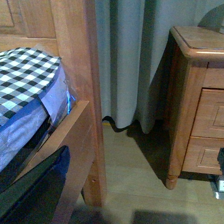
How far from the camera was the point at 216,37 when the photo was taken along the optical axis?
19.01 inches

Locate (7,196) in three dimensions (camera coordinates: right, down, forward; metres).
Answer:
(-0.037, 0.030, 0.068)

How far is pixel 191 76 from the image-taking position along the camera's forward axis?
16.05 inches

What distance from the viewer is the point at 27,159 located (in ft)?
0.795

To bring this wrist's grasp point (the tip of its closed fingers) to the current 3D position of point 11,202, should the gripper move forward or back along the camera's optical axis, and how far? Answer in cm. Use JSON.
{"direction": "back", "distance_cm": 3.5}

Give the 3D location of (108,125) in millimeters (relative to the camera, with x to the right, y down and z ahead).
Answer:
(-18, 76, 1034)

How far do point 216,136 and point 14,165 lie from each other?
46.4 centimetres

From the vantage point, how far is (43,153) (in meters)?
0.244

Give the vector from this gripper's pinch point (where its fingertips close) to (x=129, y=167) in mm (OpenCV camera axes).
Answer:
(54, 206, 658)

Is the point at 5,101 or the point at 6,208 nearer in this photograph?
the point at 6,208

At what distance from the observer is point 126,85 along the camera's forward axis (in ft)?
2.626

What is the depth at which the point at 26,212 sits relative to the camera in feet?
0.225

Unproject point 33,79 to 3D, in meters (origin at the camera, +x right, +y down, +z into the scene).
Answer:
(-0.114, -0.047, 0.278)

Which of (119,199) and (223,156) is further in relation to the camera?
(119,199)

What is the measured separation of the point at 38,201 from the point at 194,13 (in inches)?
31.38

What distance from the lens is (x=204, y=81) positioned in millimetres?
406

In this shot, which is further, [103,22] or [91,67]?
[103,22]

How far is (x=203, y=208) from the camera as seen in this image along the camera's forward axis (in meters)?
0.588

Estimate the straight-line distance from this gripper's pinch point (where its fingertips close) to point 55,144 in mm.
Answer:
187

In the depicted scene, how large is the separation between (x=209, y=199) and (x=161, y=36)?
0.602 m

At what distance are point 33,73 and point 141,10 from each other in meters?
0.538

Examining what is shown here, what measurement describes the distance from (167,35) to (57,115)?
1.797ft

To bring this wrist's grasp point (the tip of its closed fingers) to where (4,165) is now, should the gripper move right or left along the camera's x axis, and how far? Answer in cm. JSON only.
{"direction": "left", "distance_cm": 13.5}

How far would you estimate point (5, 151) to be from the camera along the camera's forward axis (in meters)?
0.217

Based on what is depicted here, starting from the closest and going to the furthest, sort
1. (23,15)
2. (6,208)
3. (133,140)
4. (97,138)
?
(6,208), (23,15), (97,138), (133,140)

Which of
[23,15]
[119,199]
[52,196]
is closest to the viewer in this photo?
[52,196]

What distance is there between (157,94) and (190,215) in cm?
47.4
